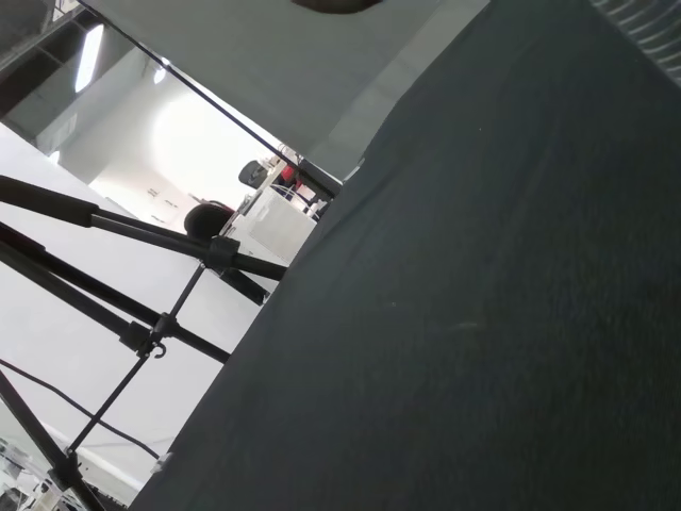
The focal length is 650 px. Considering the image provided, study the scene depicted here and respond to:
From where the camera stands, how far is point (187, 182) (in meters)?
7.615

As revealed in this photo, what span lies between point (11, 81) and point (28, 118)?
45.9cm

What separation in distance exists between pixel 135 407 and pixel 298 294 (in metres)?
1.901

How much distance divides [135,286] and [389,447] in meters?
2.342

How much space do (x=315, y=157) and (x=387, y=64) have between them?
55.7cm

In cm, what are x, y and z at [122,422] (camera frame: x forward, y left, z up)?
(225.1, 75.8, -57.0)

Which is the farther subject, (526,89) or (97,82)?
(97,82)

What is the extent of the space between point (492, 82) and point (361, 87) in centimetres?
168.8

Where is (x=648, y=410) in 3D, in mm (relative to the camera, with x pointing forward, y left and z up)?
(134, -62, -32)

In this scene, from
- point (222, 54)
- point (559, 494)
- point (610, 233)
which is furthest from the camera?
point (222, 54)

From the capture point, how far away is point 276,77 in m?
2.207

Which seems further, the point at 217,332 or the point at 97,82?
the point at 97,82

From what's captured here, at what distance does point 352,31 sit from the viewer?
1948mm

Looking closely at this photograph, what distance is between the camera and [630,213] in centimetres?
19.1

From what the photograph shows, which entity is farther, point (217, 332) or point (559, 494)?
point (217, 332)

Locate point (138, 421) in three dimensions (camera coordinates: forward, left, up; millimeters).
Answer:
(2274, 710, -572)

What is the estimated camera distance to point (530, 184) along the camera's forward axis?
0.274 meters

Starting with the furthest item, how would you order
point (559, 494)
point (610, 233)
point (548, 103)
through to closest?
point (548, 103)
point (610, 233)
point (559, 494)

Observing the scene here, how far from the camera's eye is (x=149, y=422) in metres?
2.288

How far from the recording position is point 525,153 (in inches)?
12.01

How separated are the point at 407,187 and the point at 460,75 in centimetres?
19.0

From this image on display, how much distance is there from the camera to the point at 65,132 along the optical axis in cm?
729.6

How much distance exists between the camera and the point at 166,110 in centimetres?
776.1
